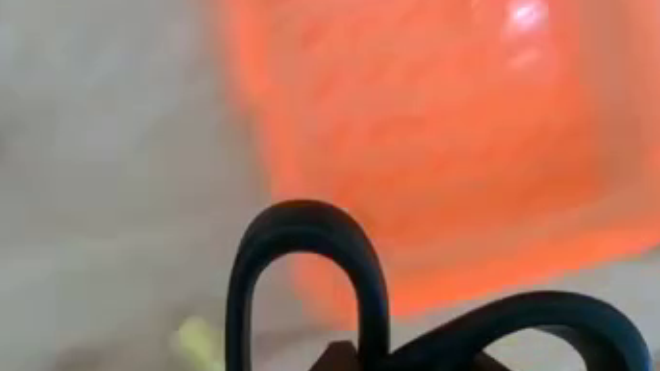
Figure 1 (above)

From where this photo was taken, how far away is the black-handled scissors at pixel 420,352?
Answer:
Around 9.1 cm.
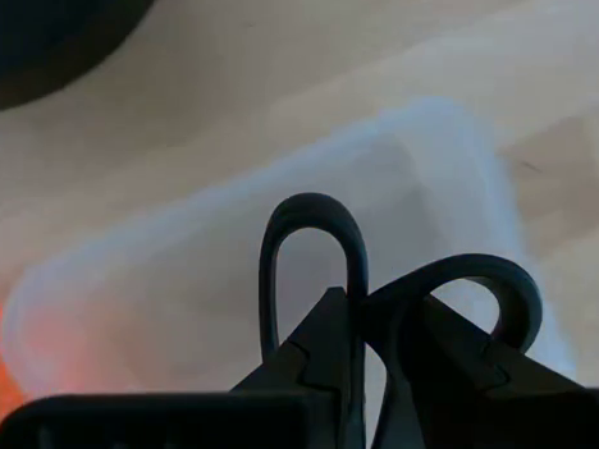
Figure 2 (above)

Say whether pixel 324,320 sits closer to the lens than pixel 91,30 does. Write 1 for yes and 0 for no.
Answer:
1
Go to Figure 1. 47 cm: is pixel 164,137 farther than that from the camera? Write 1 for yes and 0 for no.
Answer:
0
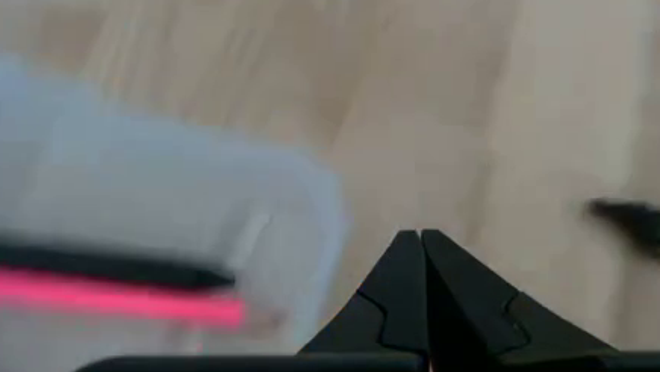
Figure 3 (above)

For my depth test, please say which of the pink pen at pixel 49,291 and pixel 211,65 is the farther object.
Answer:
Pixel 211,65.
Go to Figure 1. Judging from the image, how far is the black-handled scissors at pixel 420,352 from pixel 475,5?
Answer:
Around 16.8 cm.
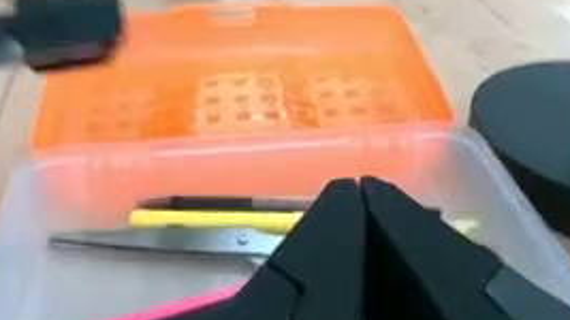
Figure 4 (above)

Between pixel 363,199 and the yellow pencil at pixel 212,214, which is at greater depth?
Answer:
The yellow pencil at pixel 212,214.
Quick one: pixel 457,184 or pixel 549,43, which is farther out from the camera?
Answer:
Pixel 549,43.
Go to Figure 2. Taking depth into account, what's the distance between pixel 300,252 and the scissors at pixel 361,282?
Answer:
Around 4.2 cm.
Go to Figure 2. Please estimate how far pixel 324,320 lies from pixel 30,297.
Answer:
Around 9.7 cm.
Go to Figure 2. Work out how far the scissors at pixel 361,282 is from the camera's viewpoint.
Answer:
Around 10.1 cm.
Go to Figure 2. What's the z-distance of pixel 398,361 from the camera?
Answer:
Around 9.5 cm.
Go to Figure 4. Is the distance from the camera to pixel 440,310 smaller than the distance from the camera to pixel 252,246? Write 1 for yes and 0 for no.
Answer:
1
